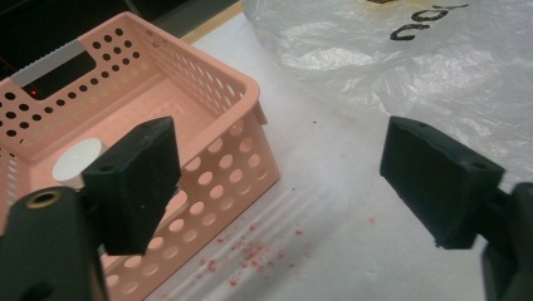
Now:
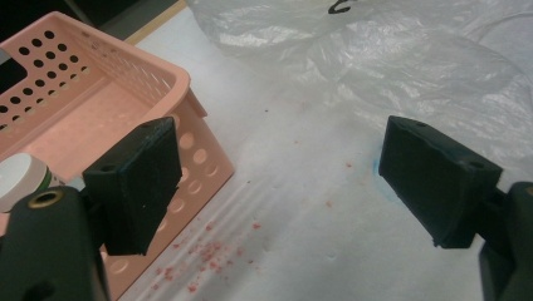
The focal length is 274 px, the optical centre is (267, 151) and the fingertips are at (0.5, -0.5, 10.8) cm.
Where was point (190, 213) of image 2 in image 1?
[236, 212]
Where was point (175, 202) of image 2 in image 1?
[225, 200]
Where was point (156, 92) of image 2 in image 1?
[216, 95]
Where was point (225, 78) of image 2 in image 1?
[276, 88]
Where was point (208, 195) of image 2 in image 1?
[254, 196]
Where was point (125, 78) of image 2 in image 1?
[182, 76]
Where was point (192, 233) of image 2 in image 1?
[236, 231]
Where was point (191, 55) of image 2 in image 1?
[243, 61]
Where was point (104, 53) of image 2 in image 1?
[164, 50]
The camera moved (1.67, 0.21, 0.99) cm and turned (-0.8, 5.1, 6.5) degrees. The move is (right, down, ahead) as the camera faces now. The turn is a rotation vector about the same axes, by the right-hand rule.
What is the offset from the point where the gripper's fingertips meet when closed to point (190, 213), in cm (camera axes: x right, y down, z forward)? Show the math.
In image 1: (236, 212)
Lens distortion: small
Without the rotation = (236, 212) rotated by (0.8, -5.1, -6.5) degrees = (218, 213)
Parallax in x = 218 - 190 = 28 px
Pixels from centre = 218 - 267 = -49 px
Depth = (focal length * move right - pixels from centre * move ahead) / parallax = (274 * 1.67 - (-49) * 0.99) / 28 = (457.58 - (-48.51)) / 28 = 506.09 / 28 = 18.1 cm
Right of the camera = (x - centre x) * depth / focal length = (190 - 267) * 18.1 / 274 = -5.1 cm
Down from the camera = (y - centre y) * depth / focal length = (213 - 151) * 18.1 / 274 = 4.1 cm
From the fingertips = (right, down, depth) - fingertips = (-5.1, 4.1, 18.1) - (0.5, -0.5, 10.8) = (-5.6, 4.6, 7.3) cm
If I closed now, would that point be between the fingertips? no
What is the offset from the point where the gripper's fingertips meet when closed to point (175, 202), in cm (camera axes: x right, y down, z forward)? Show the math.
In image 1: (225, 200)
Lens distortion: small
Without the rotation = (225, 200) rotated by (0.8, -5.1, -6.5) degrees = (206, 203)
Parallax in x = 206 - 175 = 31 px
Pixels from centre = 206 - 267 = -61 px
Depth = (focal length * move right - pixels from centre * move ahead) / parallax = (274 * 1.67 - (-61) * 0.99) / 31 = (457.58 - (-60.39)) / 31 = 517.97 / 31 = 16.7 cm
Right of the camera = (x - centre x) * depth / focal length = (175 - 267) * 16.7 / 274 = -5.6 cm
Down from the camera = (y - centre y) * depth / focal length = (202 - 151) * 16.7 / 274 = 3.1 cm
From the fingertips = (right, down, depth) - fingertips = (-5.6, 3.1, 16.7) - (0.5, -0.5, 10.8) = (-6.1, 3.6, 5.9) cm
If I closed now, would that point be between the fingertips? no
